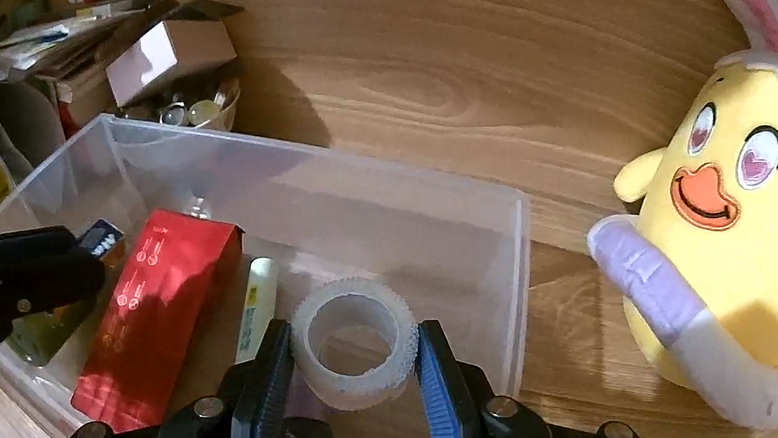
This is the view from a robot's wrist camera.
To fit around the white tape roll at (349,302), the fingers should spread 3.6 cm.
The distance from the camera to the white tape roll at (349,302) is 12.2 cm.
